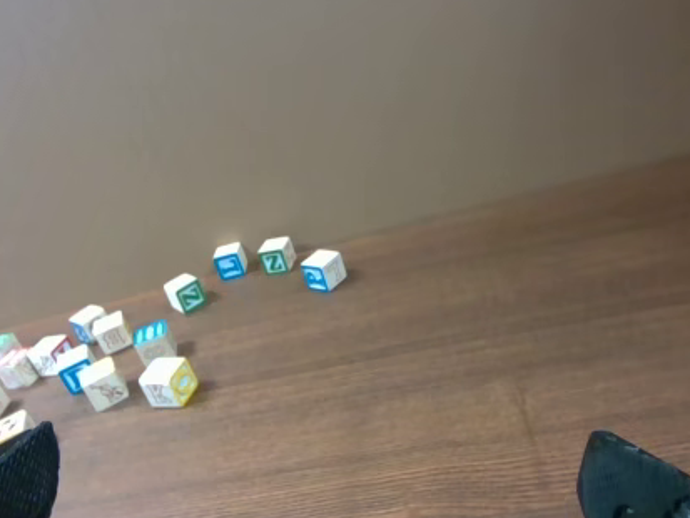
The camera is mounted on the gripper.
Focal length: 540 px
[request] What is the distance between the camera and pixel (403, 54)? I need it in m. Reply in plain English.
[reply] Looking through the camera, pixel (403, 54) is about 0.552 m away.
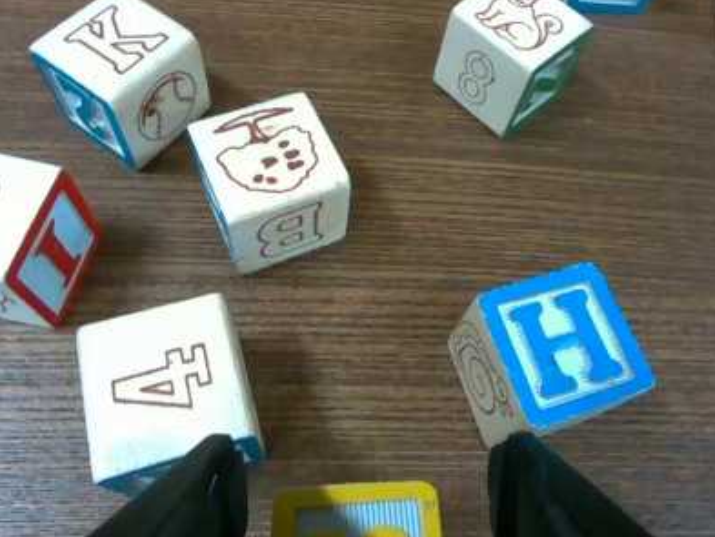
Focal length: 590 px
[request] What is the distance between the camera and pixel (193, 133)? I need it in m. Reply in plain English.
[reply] Looking through the camera, pixel (193, 133) is about 0.139 m away.
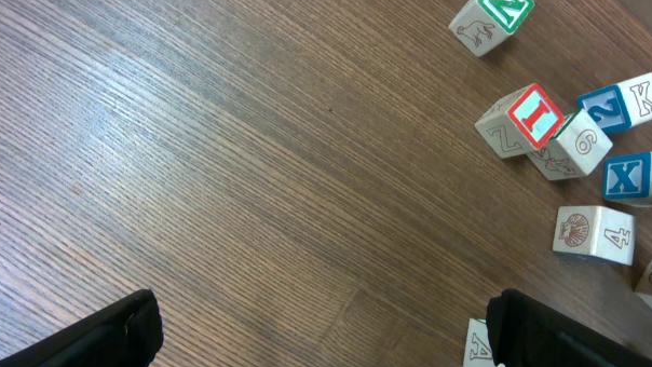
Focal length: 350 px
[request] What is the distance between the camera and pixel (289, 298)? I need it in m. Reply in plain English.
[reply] Looking through the camera, pixel (289, 298) is about 0.192 m away.
